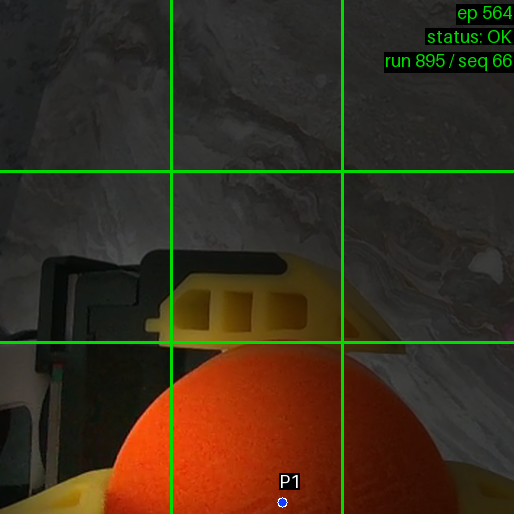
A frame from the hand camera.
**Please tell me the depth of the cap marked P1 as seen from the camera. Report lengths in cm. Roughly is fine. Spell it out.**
seven centimetres

